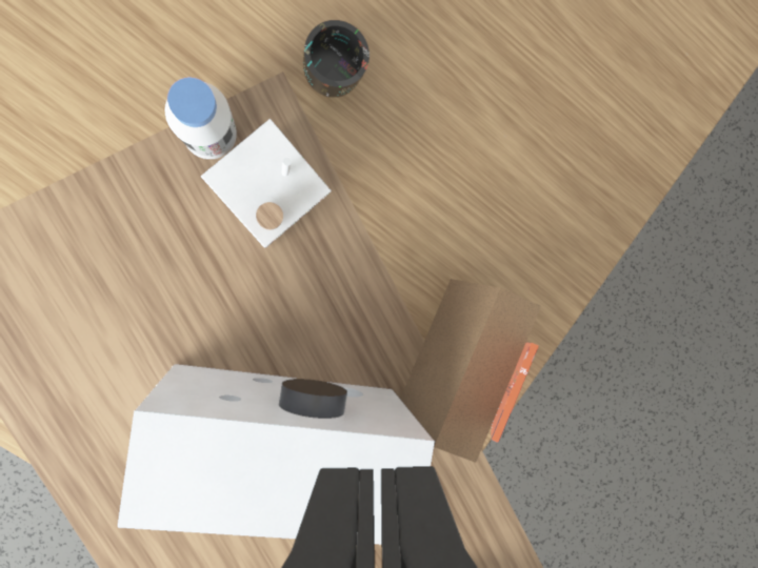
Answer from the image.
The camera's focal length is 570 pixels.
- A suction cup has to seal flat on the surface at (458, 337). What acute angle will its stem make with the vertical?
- Approximately 90°.
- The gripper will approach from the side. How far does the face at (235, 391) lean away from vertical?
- Approximately 1°.
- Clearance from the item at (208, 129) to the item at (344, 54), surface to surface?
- Approximately 7.1 cm.
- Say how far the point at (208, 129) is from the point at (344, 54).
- Approximately 15.8 cm.
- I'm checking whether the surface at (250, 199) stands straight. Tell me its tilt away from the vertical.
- Approximately 90°.
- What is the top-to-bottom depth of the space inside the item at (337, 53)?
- Approximately 3.3 cm.
